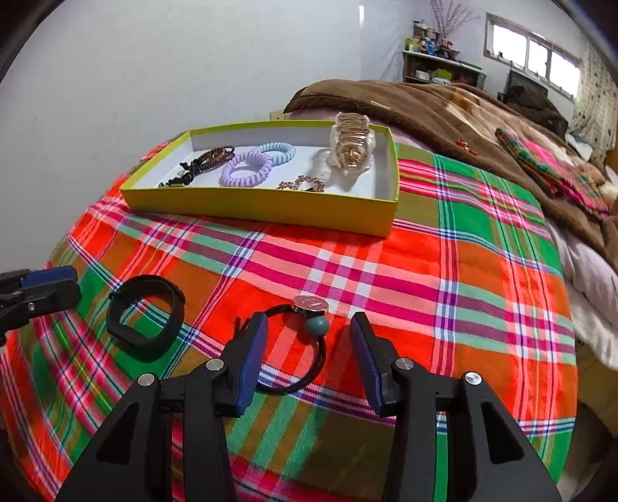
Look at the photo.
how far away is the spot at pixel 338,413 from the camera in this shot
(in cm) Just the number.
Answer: 9.7
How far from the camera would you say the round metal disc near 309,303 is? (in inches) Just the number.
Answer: 5.1
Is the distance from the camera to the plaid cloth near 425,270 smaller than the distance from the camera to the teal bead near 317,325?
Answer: no
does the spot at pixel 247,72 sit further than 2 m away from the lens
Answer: no
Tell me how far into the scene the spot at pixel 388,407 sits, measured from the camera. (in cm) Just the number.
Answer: 6.3
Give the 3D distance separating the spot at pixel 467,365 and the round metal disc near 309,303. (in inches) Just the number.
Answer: 3.9
